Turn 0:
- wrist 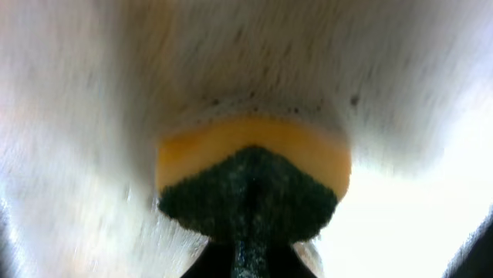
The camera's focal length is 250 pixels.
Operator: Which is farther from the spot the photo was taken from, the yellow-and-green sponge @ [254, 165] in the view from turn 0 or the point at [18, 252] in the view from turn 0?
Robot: The point at [18, 252] in the view from turn 0.
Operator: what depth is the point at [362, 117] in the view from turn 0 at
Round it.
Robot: About 3 inches.
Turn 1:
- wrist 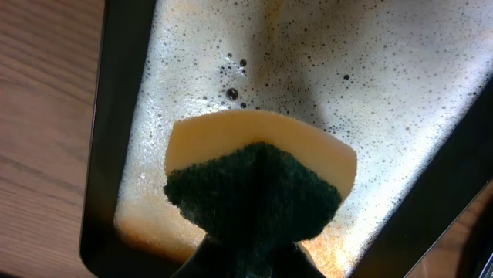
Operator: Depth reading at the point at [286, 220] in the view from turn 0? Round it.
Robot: About 3 inches.
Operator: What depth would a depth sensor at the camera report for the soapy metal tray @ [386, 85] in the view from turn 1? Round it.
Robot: About 5 inches.
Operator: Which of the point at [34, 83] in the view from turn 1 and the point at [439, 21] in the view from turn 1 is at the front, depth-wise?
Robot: The point at [439, 21] in the view from turn 1.
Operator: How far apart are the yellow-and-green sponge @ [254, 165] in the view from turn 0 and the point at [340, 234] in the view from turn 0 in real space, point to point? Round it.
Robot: About 2 inches.
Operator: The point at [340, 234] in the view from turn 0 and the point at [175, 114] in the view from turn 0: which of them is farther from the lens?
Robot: The point at [340, 234] in the view from turn 0.
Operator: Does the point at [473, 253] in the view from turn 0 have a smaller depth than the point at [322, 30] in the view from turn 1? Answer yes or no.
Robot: Yes.
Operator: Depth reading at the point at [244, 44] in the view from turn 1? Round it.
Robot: About 5 inches.
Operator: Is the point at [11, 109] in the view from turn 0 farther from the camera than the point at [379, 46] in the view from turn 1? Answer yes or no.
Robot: No.
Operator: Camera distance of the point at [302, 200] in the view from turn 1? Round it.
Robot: About 3 inches.
